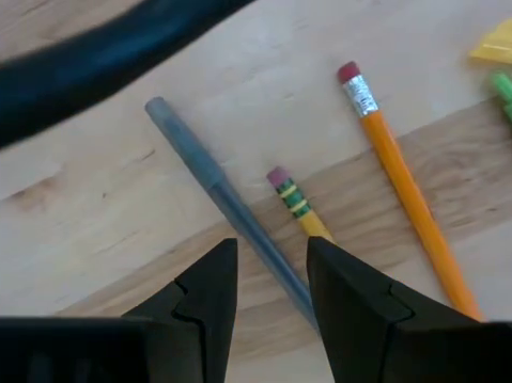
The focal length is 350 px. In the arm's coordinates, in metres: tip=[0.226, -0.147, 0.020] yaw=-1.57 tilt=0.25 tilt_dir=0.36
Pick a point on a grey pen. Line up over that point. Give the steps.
Grey pen: at (220, 196)
Spot straight below the gripper: (275, 231)
Gap right in the picture ≈ -0.022 m
Gap up in the picture ≈ 0.015 m
Picture right, in the arm's axes = (cos(yaw), sin(yaw)) = (cos(-1.57), sin(-1.57)) = (0.001, -1.000)
Picture up, in the arm's axes = (-sin(yaw), cos(yaw)) = (1.000, 0.001)
Move = gap right × picture right + gap up × picture up = -0.022 × (0.001, -1.000) + 0.015 × (1.000, 0.001) = (0.015, 0.022) m
Goal = tip + move = (0.226, -0.147) + (0.015, 0.022) = (0.241, -0.125) m
Length of the move = √(0.015² + 0.022²) = 0.027 m
Lined up already (within 0.02 m)? 0.027 ≥ 0.02, so no
